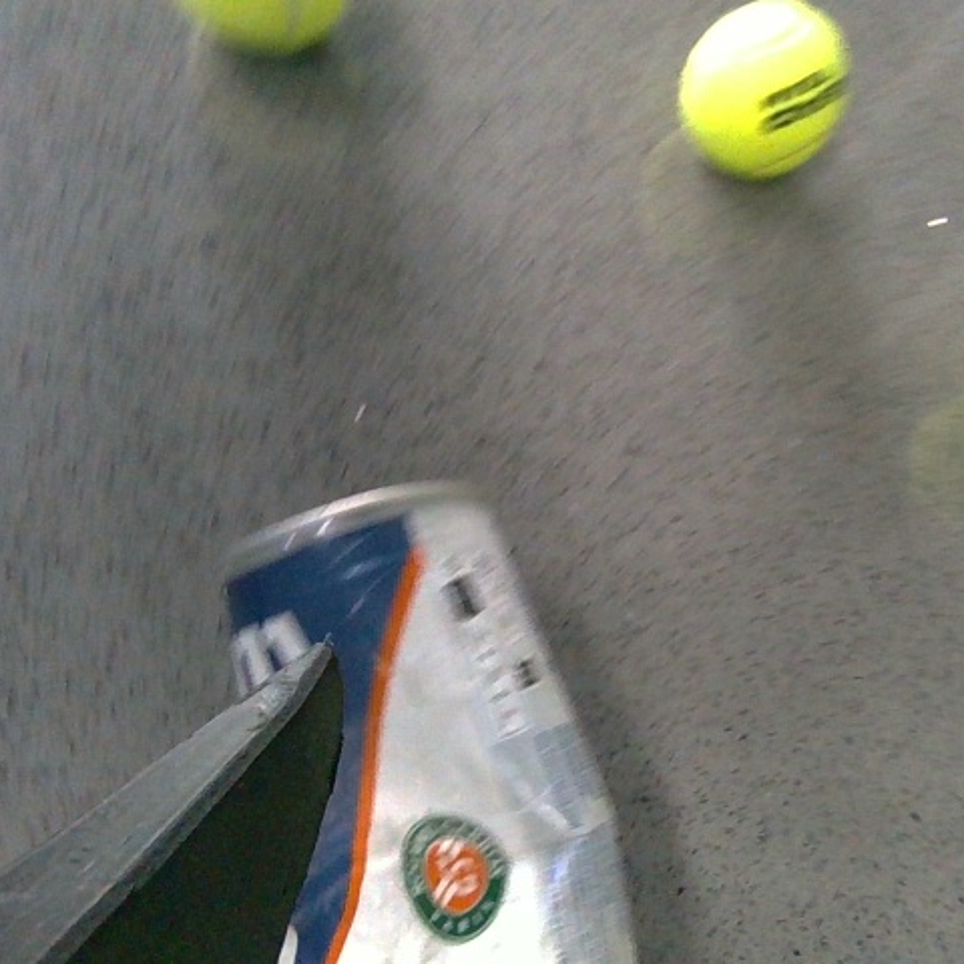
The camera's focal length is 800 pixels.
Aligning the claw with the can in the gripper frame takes 39mm left and 91mm down.
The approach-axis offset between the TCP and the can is 44mm.
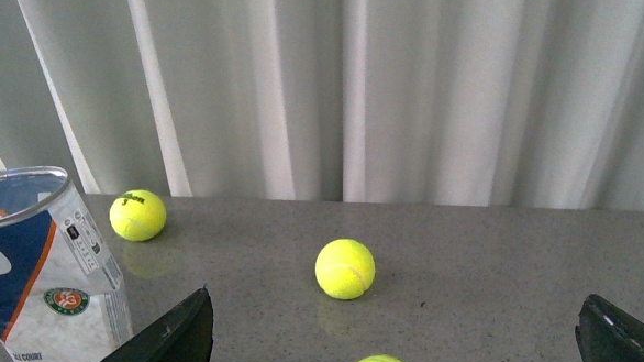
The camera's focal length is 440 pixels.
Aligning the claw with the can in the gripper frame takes 189mm left and 124mm down.
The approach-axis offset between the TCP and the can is 126mm.
